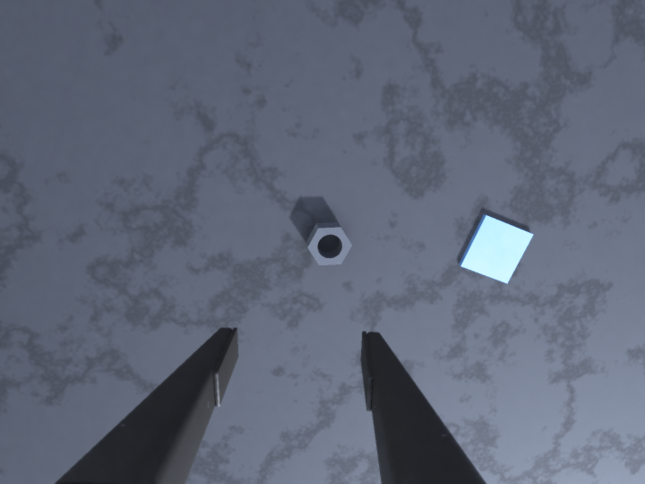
Input: If you stretched a string from the tile seen at x=495, y=248 straight to point x=103, y=136, how long would it be in cm? Number only.
Output: 33.8
Input: From the nut seen at x=334, y=254, how far is point x=331, y=73 in cm? Number only.
Output: 14.3
Input: I'd like the distance from the camera to the nut seen at x=334, y=254. I need it in cm. Number only.
Output: 35.4
Input: Depth to the tile seen at x=495, y=248, please. I need it in cm. Number only.
Output: 37.4
